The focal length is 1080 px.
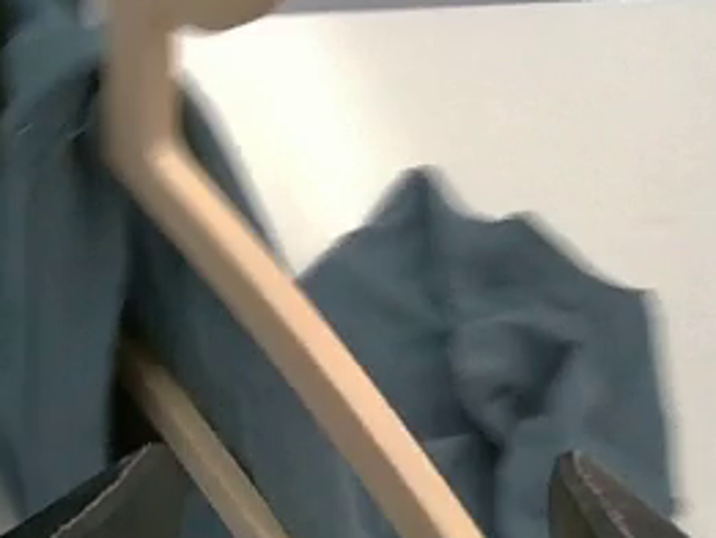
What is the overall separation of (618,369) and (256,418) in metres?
0.31

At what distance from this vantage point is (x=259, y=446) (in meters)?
0.25

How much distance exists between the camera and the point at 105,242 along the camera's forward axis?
0.774 ft

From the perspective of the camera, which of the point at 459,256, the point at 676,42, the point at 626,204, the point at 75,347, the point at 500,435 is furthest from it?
the point at 676,42

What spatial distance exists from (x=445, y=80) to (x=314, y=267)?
23.6 centimetres

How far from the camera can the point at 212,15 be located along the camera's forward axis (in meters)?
0.18

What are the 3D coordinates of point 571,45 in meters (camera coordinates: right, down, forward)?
(0.167, -0.172, 0.843)

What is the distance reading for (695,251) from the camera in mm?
677

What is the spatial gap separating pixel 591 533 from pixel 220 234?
4.26 inches

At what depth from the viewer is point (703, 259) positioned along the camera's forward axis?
672 mm

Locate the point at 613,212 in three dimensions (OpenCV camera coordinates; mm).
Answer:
(166, -36, 698)

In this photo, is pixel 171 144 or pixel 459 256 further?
pixel 459 256

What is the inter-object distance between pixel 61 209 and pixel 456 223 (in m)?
0.43

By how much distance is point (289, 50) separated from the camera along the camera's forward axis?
2.624ft

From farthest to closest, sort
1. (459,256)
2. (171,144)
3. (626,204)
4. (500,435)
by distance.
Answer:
(626,204) → (459,256) → (500,435) → (171,144)

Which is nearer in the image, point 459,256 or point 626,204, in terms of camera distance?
point 459,256

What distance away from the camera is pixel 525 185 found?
0.71m

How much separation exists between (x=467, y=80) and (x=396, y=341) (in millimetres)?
297

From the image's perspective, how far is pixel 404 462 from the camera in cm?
19.0

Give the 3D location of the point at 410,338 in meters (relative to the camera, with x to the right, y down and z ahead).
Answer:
(0.028, 0.037, 0.560)

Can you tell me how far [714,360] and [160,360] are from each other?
0.43m

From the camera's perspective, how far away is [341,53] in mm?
803
